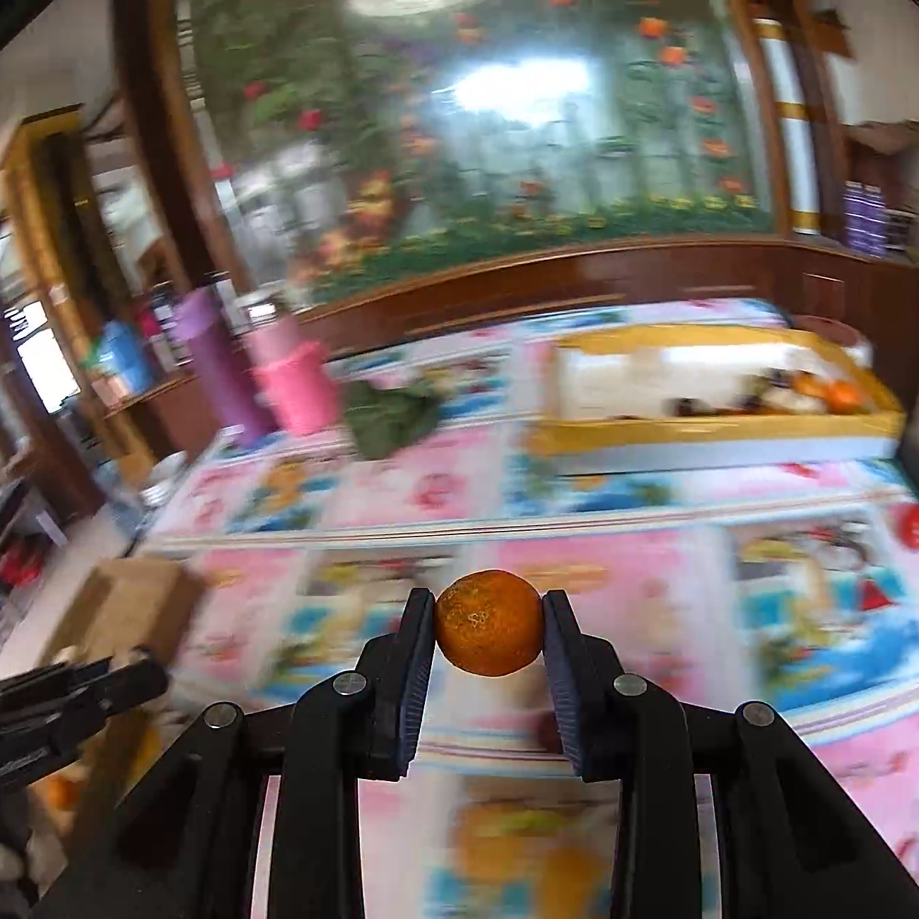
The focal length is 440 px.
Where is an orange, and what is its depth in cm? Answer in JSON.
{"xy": [488, 617], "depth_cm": 10.9}
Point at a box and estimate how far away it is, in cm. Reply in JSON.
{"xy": [637, 365], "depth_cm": 39.5}
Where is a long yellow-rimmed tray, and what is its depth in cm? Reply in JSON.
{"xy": [778, 438], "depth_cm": 25.5}
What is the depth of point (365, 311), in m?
1.271
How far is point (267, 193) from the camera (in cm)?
108.2
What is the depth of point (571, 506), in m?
0.300
